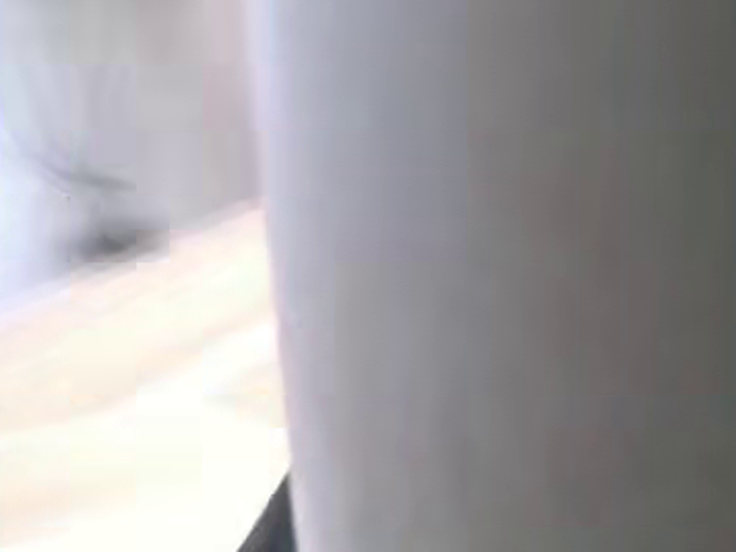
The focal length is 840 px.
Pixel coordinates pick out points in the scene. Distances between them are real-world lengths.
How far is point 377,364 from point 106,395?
285 millimetres

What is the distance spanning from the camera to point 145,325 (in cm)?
33.2

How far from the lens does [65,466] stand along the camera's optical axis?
281 millimetres

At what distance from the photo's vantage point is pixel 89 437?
0.973 ft

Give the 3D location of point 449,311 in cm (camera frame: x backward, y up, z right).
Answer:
(-5.1, -0.2, 0.5)

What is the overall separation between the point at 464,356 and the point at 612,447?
0.01m

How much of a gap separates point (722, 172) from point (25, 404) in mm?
316

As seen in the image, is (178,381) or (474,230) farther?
(178,381)

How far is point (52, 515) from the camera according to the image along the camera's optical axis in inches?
10.15

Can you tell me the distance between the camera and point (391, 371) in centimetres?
5.4

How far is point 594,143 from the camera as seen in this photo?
45mm

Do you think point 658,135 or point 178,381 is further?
point 178,381

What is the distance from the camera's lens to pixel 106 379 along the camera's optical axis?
0.33 m

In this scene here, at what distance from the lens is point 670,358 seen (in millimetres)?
46

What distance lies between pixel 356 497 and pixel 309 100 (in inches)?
1.07

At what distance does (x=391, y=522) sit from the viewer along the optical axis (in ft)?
0.19

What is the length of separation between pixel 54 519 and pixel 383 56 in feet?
0.80

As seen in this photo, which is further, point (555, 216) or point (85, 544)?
point (85, 544)

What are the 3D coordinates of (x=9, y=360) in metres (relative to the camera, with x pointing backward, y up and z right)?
(-0.326, -0.033, -0.132)

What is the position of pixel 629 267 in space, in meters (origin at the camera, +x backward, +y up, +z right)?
(-0.046, 0.000, 0.015)
